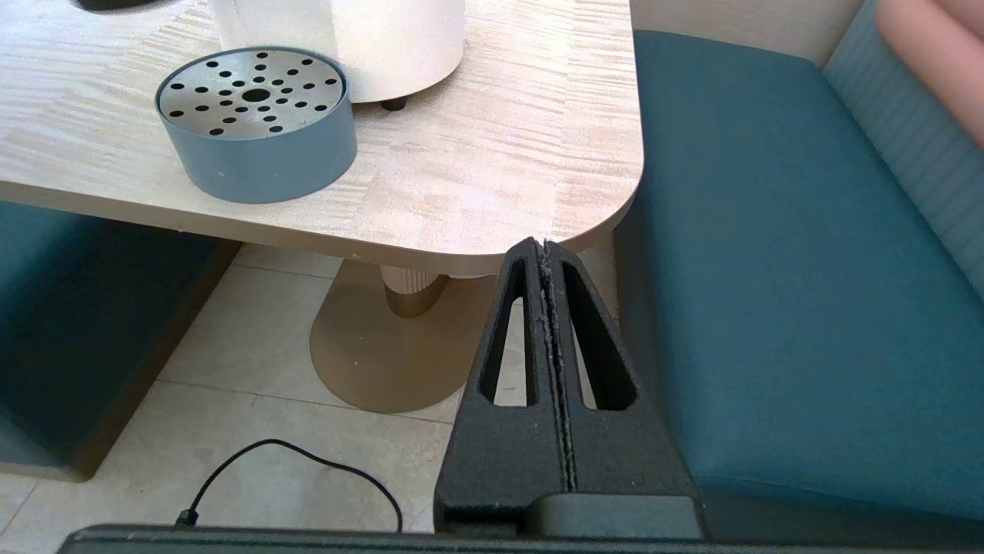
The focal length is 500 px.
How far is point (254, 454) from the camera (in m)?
0.944
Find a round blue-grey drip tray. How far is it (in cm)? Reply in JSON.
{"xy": [254, 108], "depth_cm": 31.5}
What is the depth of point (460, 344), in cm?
113.2
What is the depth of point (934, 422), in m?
0.610
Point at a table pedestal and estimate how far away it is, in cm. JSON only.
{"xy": [390, 358], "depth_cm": 109.6}
